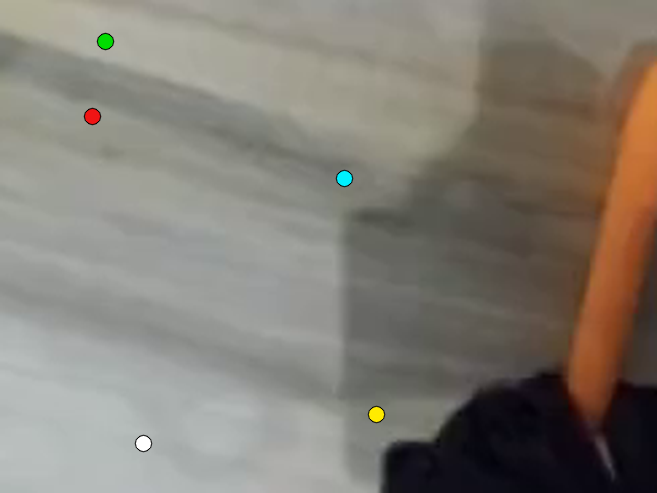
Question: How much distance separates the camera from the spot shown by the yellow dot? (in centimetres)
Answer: 20.7 cm

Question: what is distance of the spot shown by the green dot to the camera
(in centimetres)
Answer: 17.6 cm

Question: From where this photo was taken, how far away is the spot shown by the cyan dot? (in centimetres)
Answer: 18.5 cm

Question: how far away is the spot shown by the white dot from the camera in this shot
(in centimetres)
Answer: 21.2 cm

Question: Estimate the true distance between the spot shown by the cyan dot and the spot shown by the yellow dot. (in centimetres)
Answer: 5.4 cm

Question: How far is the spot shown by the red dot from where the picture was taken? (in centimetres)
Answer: 18.1 cm

